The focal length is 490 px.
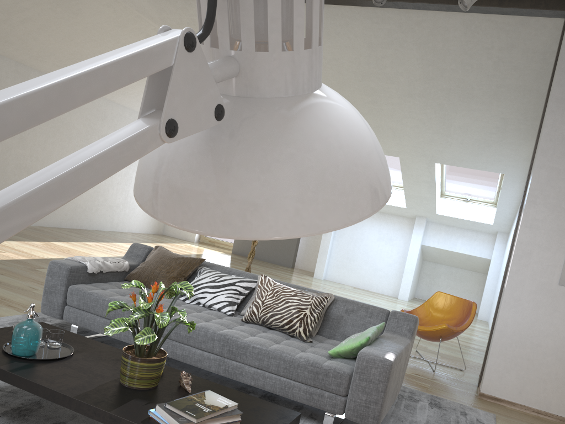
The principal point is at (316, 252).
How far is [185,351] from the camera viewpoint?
3112 millimetres

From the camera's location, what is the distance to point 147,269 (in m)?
3.87

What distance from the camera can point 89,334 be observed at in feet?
12.1

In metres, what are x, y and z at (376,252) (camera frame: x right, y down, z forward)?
(1.24, 0.00, 10.21)

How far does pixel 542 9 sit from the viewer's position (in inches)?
173

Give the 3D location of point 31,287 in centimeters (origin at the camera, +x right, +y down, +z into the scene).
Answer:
(-275, 34, 473)

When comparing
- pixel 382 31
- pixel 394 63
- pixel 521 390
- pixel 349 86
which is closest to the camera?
pixel 521 390

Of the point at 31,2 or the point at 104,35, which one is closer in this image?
the point at 31,2

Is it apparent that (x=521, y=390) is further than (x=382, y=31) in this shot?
No

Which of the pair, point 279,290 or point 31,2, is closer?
point 279,290

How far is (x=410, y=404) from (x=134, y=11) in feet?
22.0

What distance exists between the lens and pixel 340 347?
117 inches

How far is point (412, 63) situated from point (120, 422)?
209 inches

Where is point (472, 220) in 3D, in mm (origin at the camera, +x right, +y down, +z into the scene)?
(2938, -603, 9212)

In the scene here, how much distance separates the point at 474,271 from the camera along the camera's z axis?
34.0 ft

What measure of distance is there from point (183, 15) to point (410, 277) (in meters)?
6.13

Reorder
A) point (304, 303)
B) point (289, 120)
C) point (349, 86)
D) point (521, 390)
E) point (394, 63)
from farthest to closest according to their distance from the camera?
point (349, 86)
point (394, 63)
point (521, 390)
point (304, 303)
point (289, 120)

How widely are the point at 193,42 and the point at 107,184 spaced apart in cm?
1154

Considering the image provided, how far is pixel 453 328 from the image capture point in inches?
189

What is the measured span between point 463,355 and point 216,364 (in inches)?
145

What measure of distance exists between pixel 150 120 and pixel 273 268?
1042cm

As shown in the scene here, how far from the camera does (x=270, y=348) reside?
9.63 ft

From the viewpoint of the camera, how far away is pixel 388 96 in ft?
21.6
